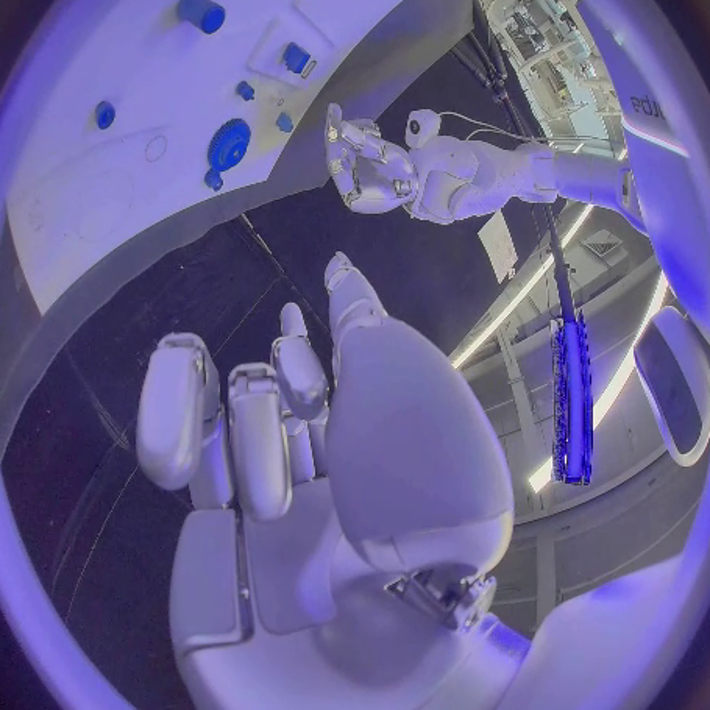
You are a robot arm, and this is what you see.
### Given 200 centimetres, is the spot at pixel (312, 255) nearer the camera than that?
[A] Yes
[B] No
A

### Need depth of the spot at pixel (275, 275) from the camera.
[A] 96.8 centimetres
[B] 184.2 centimetres
[C] 50.9 centimetres
A

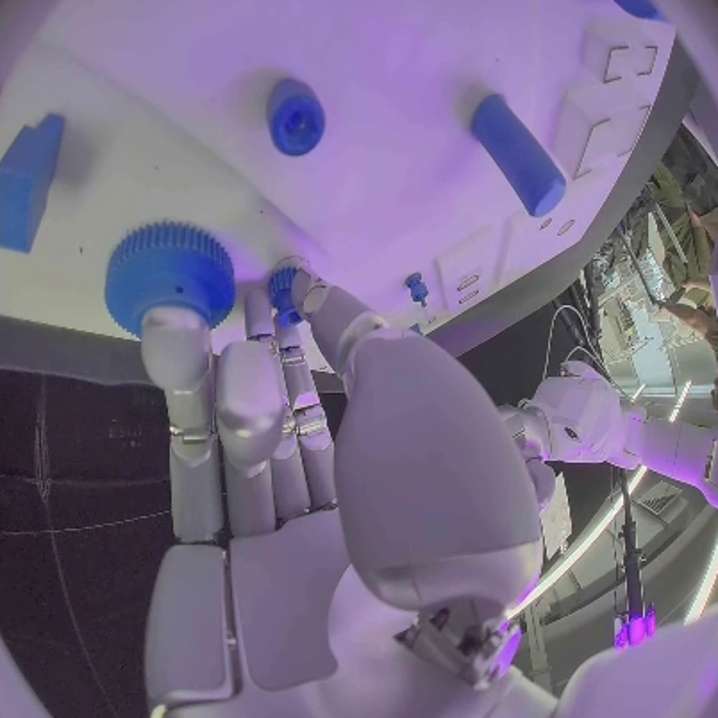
### Given 3 centimetres, is the spot at pixel (193, 175) nearer the camera than that?
[A] No
[B] Yes
A

### Need depth of the spot at pixel (208, 263) from the camera.
[A] 8.5 centimetres
[B] 5.6 centimetres
A

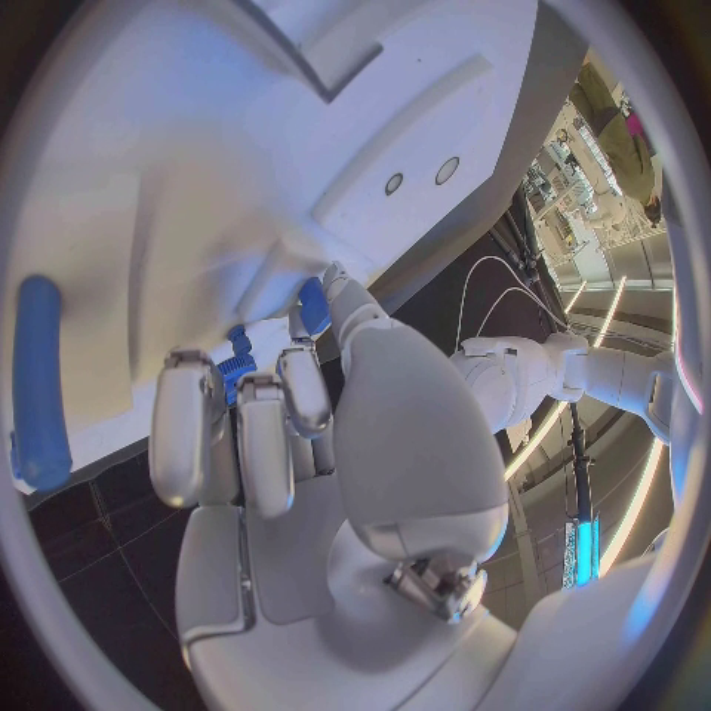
### Given 33 centimetres, is the spot at pixel (365, 279) nearer the camera than that?
[A] No
[B] Yes
B

### Need depth of the spot at pixel (313, 242) from the camera.
[A] 66.6 centimetres
[B] 19.5 centimetres
[C] 36.1 centimetres
[D] 10.6 centimetres
D

